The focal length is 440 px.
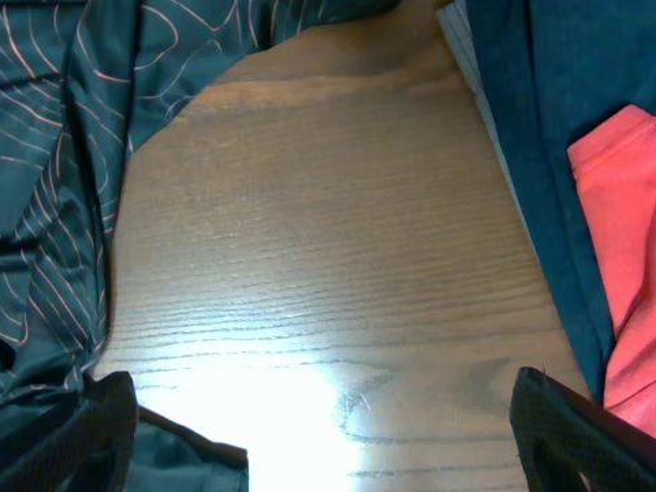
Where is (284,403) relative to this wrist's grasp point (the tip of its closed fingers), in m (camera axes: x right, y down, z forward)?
(-0.027, 0.071, 0.201)

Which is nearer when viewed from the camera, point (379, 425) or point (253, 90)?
point (253, 90)

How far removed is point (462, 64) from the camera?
0.904 ft

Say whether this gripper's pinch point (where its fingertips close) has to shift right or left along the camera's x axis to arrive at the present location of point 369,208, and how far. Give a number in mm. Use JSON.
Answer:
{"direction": "right", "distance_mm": 29}

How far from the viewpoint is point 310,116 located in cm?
28.0

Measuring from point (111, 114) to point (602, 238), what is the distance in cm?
31.4

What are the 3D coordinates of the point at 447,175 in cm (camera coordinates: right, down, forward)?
(7.7, -4.5, 28.6)

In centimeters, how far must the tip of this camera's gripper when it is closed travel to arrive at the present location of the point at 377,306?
20.0

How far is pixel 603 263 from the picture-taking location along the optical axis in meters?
0.274

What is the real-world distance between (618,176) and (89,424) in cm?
29.6

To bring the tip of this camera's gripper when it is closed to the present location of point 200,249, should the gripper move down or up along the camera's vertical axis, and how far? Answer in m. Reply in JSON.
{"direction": "up", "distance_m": 0.032}

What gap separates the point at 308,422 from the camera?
0.298 meters

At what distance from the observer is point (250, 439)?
29.7 centimetres

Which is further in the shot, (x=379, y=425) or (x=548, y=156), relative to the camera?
(x=379, y=425)

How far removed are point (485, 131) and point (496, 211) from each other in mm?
51

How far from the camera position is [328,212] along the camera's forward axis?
286 mm

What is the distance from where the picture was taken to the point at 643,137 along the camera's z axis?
262 millimetres

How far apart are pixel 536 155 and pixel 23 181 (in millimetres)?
325

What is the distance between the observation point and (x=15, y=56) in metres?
0.271

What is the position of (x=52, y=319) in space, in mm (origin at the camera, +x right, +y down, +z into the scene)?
(-180, 48, 285)

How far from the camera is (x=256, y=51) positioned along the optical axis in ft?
0.904

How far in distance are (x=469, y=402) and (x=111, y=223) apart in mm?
264

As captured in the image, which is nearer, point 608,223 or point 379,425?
point 608,223

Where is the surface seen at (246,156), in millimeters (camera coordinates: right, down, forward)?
(-52, -57, 281)

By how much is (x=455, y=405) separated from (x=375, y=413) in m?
0.055
